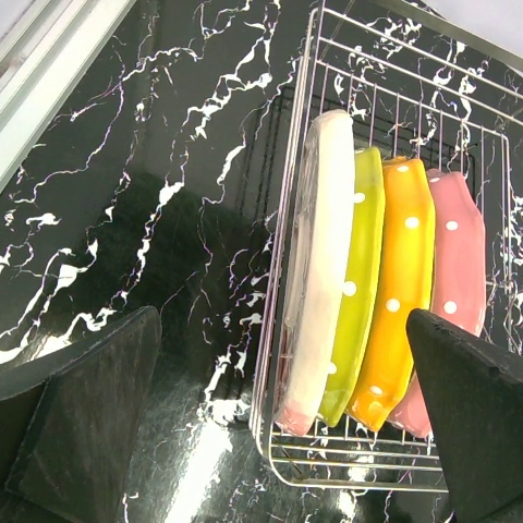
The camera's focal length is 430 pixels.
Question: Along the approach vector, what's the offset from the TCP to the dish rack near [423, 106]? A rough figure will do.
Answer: 39 cm

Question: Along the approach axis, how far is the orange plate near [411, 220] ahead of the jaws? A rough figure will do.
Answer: 9 cm

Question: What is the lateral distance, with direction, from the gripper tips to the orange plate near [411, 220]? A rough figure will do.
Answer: 7 cm right

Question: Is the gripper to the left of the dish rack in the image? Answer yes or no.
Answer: yes

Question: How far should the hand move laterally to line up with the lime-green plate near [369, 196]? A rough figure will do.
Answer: 4 cm right

